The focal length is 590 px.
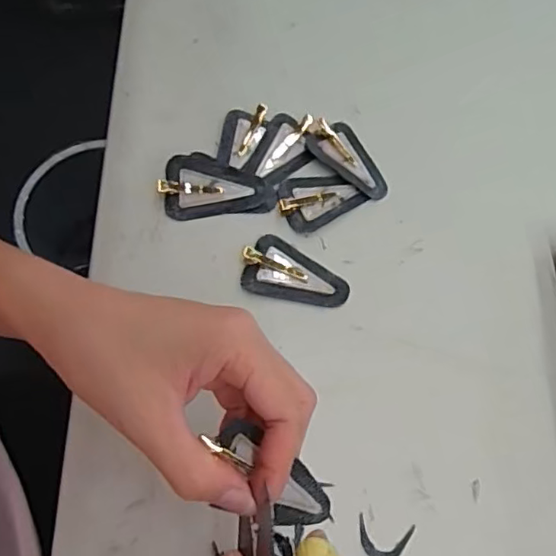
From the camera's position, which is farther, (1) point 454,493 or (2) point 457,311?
(2) point 457,311

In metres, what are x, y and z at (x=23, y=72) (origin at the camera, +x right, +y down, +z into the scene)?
(-0.610, -0.493, 1.418)

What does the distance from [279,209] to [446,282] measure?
0.12 m

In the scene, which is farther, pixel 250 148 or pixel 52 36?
pixel 52 36

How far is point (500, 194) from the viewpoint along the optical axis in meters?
0.42

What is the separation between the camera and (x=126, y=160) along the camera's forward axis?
406 millimetres

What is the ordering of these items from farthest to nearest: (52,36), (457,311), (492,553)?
(52,36) → (457,311) → (492,553)

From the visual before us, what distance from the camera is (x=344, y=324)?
1.231 ft

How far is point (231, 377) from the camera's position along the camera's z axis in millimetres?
251

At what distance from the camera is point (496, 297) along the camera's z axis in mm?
391

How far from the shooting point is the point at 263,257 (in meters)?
0.38

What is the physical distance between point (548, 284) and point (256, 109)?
9.30 inches

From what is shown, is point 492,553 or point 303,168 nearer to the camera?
point 492,553

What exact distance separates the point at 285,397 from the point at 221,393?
0.06m

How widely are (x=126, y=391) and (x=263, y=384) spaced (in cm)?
5.8

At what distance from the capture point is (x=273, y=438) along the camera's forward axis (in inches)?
10.03

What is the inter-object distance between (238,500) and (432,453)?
0.14 metres

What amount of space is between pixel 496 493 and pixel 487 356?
8.3cm

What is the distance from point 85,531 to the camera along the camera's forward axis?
31.4 centimetres

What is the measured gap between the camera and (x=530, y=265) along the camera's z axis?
15.76 inches

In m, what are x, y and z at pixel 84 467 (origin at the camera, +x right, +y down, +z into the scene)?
(-0.107, 0.105, 0.328)

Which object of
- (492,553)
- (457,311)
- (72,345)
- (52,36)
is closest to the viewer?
(72,345)

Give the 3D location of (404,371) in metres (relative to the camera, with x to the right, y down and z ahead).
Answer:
(0.078, 0.058, 0.367)
